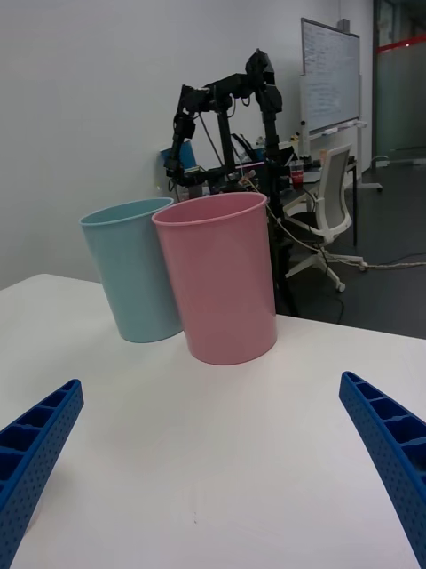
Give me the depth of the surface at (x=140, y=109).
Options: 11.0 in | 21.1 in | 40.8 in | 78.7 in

78.7 in

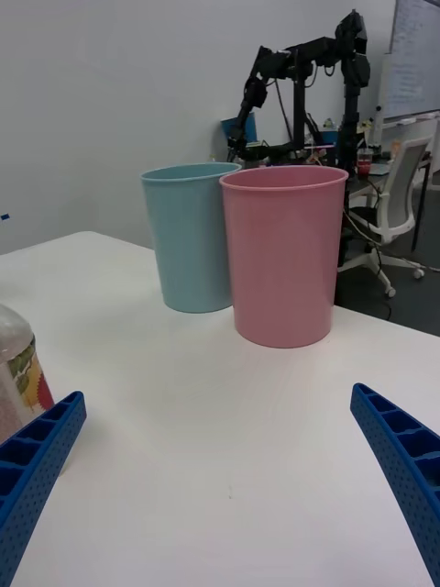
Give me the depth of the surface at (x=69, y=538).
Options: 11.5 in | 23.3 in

11.5 in

